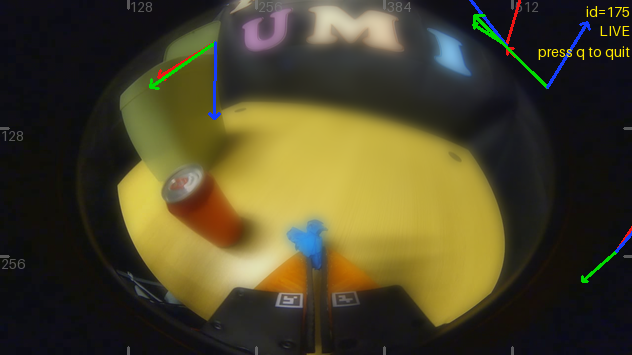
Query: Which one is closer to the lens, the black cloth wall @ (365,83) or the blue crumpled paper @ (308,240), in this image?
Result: blue crumpled paper
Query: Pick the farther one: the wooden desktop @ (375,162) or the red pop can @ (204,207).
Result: wooden desktop
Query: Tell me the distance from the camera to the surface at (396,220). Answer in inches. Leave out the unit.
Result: 8.4
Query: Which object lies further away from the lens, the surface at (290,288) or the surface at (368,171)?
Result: surface at (368,171)
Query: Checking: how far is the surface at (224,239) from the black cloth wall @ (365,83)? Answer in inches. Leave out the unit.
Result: 26.2
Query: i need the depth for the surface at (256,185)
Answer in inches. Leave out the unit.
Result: 10.2
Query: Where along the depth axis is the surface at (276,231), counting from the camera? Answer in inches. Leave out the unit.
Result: 7.9
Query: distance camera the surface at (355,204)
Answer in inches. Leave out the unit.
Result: 9.3
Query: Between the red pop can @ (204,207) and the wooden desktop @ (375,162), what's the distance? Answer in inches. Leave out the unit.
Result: 12.4
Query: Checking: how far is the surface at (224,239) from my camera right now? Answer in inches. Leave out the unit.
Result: 6.3
